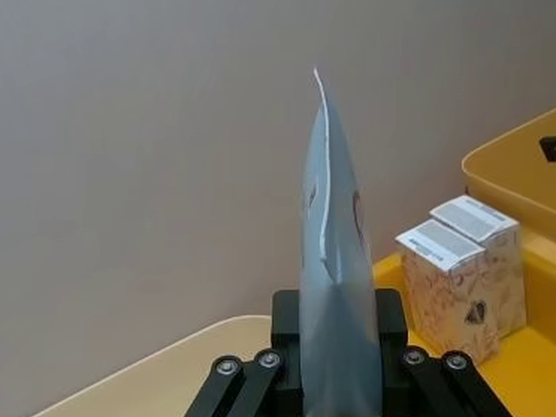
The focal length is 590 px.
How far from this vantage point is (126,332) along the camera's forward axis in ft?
1.42

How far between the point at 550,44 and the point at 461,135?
115mm

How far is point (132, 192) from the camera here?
398 millimetres

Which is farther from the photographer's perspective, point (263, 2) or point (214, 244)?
point (214, 244)

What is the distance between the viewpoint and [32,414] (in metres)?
0.43

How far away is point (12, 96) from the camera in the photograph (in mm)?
352

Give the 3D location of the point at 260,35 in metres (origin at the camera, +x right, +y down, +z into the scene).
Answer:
(-0.011, -0.116, 0.394)

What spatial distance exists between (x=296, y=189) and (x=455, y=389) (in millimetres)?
303

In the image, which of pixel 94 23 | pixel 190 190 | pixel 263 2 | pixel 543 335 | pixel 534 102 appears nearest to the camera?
pixel 94 23

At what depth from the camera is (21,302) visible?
39.6cm

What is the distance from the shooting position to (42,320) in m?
0.41

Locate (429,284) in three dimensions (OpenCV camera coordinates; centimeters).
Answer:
(11.0, 5.5, 41.9)

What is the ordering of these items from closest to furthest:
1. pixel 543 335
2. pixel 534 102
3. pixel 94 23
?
pixel 94 23 < pixel 543 335 < pixel 534 102

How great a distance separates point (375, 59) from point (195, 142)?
14.8cm

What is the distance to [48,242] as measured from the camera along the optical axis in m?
0.39

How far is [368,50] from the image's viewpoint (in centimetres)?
42.8

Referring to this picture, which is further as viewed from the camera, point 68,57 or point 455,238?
point 455,238

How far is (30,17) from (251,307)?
10.01 inches

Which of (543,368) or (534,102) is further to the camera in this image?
(534,102)

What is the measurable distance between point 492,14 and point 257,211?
0.25m

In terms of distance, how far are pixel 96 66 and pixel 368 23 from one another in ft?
0.63

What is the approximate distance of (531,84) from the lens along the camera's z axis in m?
0.50

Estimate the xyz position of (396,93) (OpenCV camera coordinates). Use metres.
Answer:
(0.092, -0.089, 0.449)
